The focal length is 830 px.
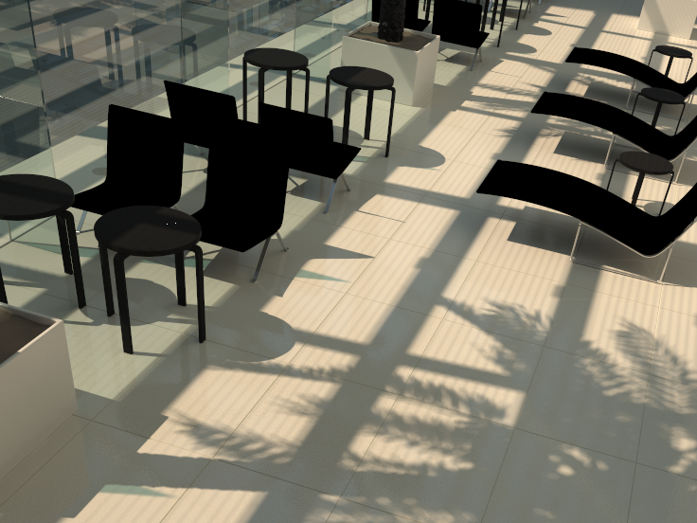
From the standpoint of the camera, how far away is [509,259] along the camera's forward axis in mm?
7624

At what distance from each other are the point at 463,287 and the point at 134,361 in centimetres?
282

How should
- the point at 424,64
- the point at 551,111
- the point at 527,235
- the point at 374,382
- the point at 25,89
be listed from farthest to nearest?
the point at 424,64, the point at 551,111, the point at 527,235, the point at 25,89, the point at 374,382

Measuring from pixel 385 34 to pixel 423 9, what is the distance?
5043 mm

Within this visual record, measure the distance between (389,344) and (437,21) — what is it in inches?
312

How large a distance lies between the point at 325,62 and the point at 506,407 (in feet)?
23.4

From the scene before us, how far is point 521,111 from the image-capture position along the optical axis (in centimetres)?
1153

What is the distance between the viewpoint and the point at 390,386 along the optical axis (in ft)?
18.7

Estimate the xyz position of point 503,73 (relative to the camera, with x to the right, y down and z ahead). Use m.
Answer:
(2.31, -2.71, 13.06)

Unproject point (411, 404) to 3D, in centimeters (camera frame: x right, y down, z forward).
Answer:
(42, 95, 553)

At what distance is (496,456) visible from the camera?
5102 millimetres

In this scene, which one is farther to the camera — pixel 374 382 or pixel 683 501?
pixel 374 382

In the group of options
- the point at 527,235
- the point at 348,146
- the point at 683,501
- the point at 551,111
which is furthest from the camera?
the point at 551,111

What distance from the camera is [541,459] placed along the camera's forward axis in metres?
5.11

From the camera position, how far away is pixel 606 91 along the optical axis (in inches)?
504

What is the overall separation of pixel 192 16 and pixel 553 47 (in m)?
7.77

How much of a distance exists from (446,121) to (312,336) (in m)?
5.37

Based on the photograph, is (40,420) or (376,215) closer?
(40,420)

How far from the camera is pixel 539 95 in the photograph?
12.3m

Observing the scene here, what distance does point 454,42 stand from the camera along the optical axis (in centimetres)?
1304

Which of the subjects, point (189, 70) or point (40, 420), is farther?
point (189, 70)

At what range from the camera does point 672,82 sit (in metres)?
12.5

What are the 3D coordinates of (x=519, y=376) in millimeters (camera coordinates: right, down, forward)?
(1242, 817, 5938)
